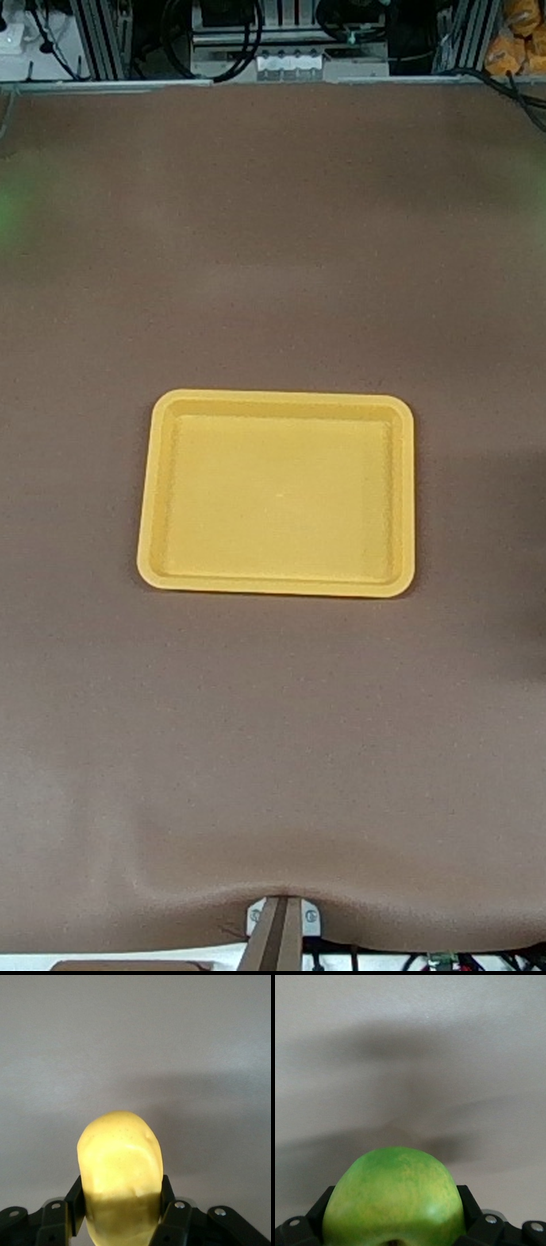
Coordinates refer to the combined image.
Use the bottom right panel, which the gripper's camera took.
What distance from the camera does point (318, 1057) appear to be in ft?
0.606

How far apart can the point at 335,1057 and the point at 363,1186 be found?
11.9 cm

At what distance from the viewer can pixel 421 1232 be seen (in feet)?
0.339

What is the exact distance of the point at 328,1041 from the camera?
18.0 cm

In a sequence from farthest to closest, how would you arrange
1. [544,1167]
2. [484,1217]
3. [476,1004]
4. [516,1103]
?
[544,1167] → [516,1103] → [476,1004] → [484,1217]

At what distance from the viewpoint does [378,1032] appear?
17.6 centimetres

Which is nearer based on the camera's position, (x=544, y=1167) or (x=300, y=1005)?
(x=300, y=1005)

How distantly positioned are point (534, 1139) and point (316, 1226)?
7.49 inches

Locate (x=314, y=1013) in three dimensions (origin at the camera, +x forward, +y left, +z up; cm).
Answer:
(17.3, 7.6, 7.7)

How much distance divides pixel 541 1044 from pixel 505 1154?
4.03 inches

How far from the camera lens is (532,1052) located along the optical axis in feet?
0.579

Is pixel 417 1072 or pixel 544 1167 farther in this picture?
pixel 544 1167

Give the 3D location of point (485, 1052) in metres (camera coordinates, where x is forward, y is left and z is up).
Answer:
(0.178, -0.061, 0.047)

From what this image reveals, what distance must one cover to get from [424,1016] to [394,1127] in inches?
3.89

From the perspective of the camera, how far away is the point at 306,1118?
20.4 cm

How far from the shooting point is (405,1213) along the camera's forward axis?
103 millimetres

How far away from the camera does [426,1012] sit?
170mm

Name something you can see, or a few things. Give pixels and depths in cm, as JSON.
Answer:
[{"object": "green apple", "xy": [393, 1198], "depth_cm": 10.5}]
